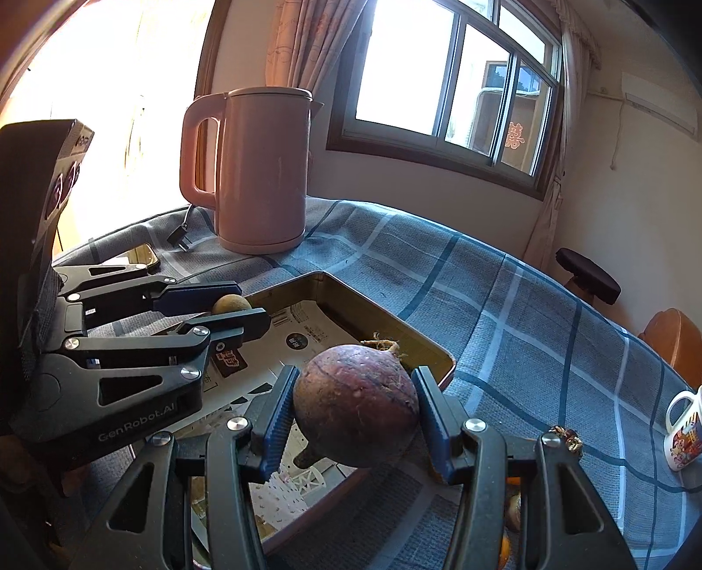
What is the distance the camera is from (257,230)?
0.339 meters

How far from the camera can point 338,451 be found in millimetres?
81

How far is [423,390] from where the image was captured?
97 mm

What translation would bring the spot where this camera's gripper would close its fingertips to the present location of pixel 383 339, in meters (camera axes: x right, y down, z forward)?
(0.023, -0.006, 0.094)

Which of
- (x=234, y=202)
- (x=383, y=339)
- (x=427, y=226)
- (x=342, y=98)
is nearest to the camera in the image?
(x=383, y=339)

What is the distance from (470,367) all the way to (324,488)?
168 millimetres

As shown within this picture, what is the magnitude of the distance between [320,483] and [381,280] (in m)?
0.245

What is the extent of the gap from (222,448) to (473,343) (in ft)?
0.829

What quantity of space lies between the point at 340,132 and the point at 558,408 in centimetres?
113.7

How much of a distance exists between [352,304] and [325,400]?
151 mm

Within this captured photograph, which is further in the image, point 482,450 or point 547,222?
point 547,222

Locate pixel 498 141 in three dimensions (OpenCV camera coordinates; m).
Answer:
(0.933, -1.035, 1.328)

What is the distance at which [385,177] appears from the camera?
1162 mm

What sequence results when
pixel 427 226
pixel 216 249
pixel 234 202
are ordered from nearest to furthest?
pixel 234 202, pixel 216 249, pixel 427 226

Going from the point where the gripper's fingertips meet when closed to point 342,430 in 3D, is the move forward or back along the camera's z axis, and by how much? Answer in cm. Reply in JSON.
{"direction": "back", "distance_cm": 4.9}

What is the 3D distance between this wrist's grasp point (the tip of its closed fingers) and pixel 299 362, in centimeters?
9.5

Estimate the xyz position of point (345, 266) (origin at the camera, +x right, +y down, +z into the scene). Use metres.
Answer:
(-0.010, -0.045, 0.343)

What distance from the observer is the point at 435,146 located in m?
1.208

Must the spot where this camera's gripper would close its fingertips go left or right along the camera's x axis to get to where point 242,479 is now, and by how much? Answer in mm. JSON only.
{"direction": "left", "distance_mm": 32}

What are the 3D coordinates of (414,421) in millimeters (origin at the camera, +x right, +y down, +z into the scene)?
(22, 44, 90)

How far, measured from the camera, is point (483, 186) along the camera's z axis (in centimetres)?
142.6

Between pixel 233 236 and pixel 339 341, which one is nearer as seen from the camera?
pixel 339 341

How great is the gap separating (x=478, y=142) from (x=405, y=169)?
2.181 ft

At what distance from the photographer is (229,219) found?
33.4cm

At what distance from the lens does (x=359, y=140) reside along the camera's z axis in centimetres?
100.4

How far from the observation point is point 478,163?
136.7cm

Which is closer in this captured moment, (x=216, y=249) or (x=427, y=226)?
(x=216, y=249)
